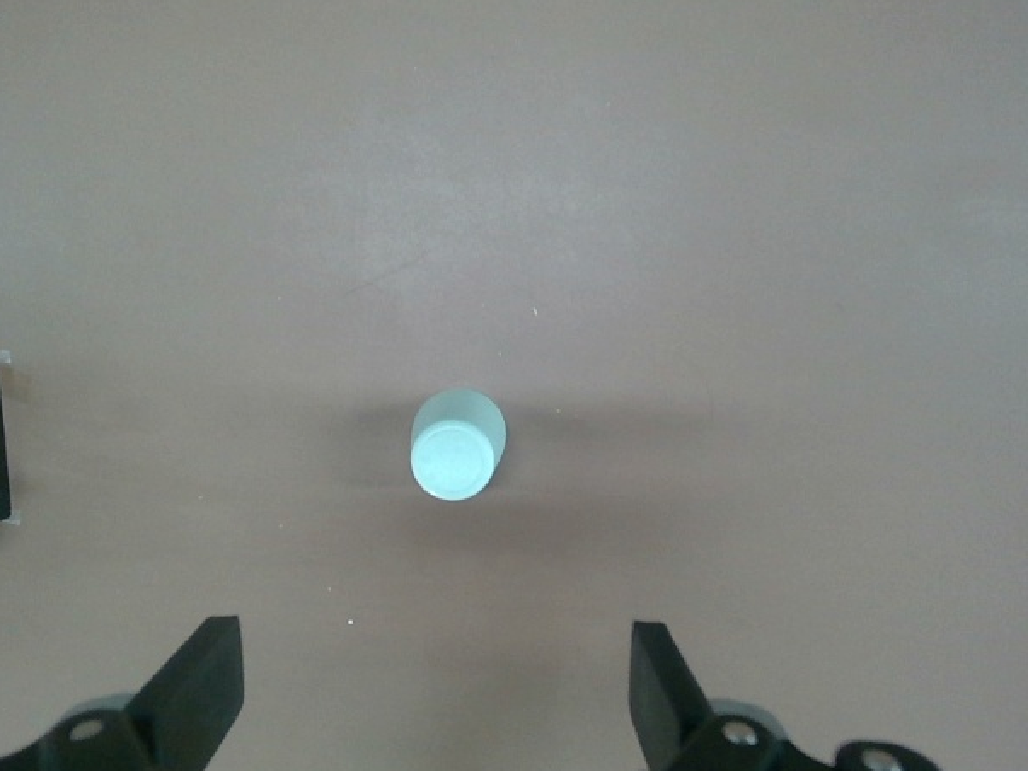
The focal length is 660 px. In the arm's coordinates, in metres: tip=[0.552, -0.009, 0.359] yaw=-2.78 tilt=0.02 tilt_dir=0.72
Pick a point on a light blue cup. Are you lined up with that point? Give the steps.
Light blue cup: at (457, 435)
Going straight down, the gripper lands at: (474, 435)
Offset right in the picture ≈ -0.011 m
Offset up in the picture ≈ -0.001 m
Picture right, in the arm's axes = (cos(yaw), sin(yaw)) = (cos(-2.78), sin(-2.78)) = (-0.935, -0.354)
Picture up, in the arm's axes = (-sin(yaw), cos(yaw)) = (0.354, -0.935)
Move = offset right × picture right + offset up × picture up = -0.011 × (-0.935, -0.354) + (-0.001) × (0.354, -0.935) = (0.010, 0.005) m
Target = tip + move = (0.552, -0.009) + (0.010, 0.005) = (0.562, -0.004) m
Length of the move = √(0.010² + 0.005²) = 0.011 m
Lined up (within 0.02 m)? 0.011 < 0.02, so yes
